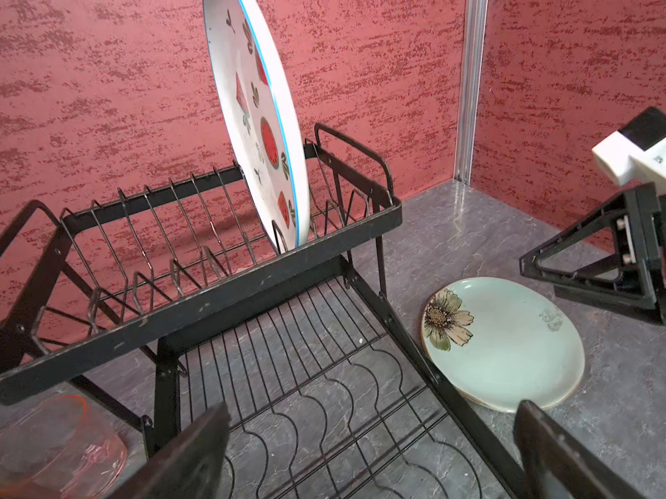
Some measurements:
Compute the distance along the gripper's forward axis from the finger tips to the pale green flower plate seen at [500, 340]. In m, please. 0.243
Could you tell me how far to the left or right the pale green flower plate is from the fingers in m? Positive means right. 0.183
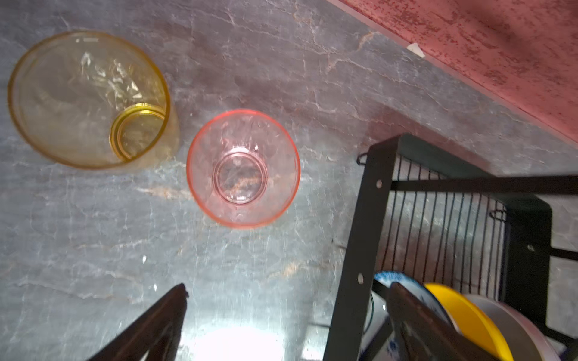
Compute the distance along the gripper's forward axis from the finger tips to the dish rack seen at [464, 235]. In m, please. 0.191
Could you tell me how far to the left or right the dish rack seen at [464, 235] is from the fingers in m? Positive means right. 0.291
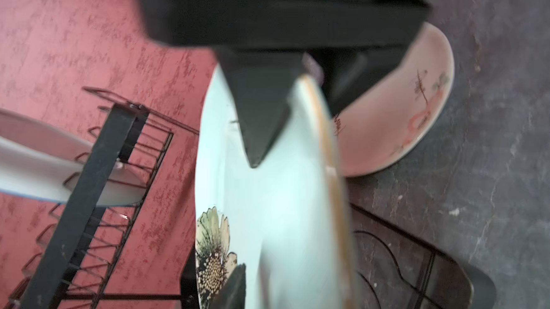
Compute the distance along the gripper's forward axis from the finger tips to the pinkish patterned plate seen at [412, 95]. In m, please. 0.171
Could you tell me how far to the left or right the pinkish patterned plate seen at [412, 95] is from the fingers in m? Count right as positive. 0.141
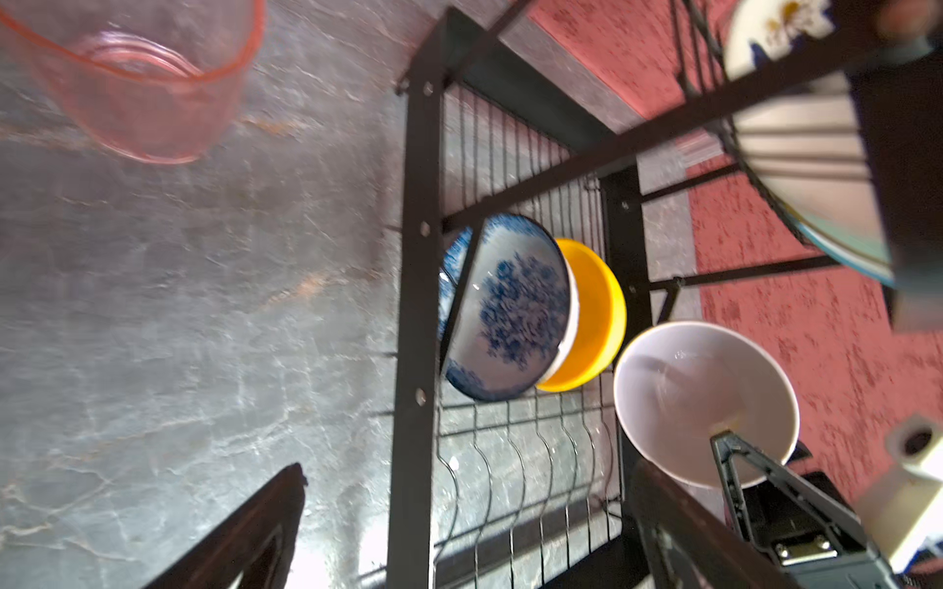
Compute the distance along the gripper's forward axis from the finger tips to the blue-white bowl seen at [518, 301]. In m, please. 0.157
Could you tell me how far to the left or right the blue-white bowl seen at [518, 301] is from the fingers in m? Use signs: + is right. 0.041
